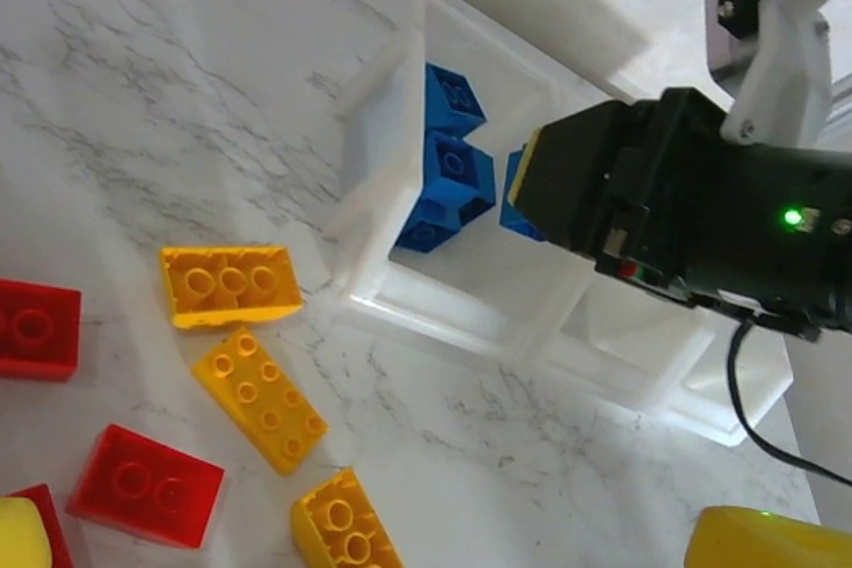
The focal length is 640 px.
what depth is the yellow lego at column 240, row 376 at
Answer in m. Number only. 0.285
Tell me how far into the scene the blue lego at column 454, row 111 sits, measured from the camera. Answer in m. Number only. 0.349
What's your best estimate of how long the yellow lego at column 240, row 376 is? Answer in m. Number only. 0.062
